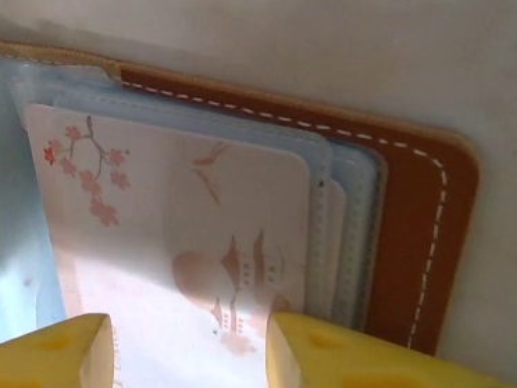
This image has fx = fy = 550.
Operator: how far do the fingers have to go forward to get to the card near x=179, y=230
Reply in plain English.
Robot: About 0.8 centimeters along the axis.
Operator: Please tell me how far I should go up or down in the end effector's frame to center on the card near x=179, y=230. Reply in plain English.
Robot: 1.7 centimeters up in the tool frame.
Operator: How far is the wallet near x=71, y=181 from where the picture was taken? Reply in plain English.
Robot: It's about 10.2 centimeters away.
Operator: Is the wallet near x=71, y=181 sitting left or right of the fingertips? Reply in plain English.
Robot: For the wallet near x=71, y=181, it's left.
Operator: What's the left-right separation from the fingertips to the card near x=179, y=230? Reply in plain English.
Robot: Probably 0.2 centimeters to the left.
